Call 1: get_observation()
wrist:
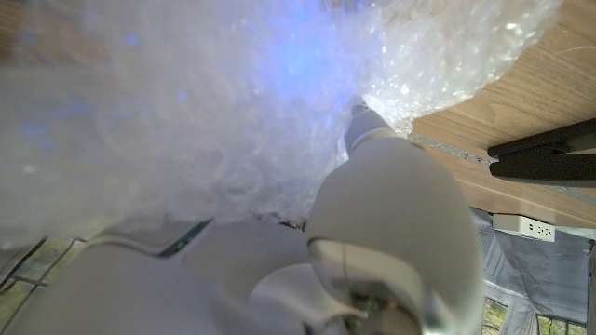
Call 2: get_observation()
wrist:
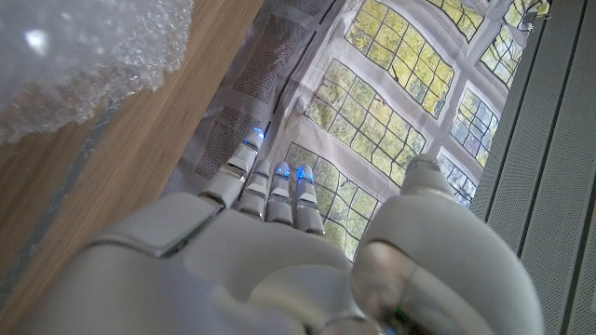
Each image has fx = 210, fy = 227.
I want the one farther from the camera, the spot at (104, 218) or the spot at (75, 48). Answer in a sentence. The spot at (104, 218) is the more distant one.
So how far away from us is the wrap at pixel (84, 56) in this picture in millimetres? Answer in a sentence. I'd say 162 millimeters.
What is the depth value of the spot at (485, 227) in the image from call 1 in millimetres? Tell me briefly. Looks like 637 millimeters.
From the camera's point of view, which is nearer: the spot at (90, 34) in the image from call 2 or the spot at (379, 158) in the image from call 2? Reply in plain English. Looks like the spot at (90, 34) in the image from call 2.
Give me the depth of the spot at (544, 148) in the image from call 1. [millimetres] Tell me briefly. Depth: 224 millimeters.
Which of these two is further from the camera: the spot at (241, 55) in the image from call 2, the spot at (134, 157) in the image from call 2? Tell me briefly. The spot at (241, 55) in the image from call 2.
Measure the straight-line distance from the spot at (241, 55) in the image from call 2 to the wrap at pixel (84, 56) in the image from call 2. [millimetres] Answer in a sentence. It comes to 399 millimeters.
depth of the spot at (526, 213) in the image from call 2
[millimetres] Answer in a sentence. That's 1054 millimeters.
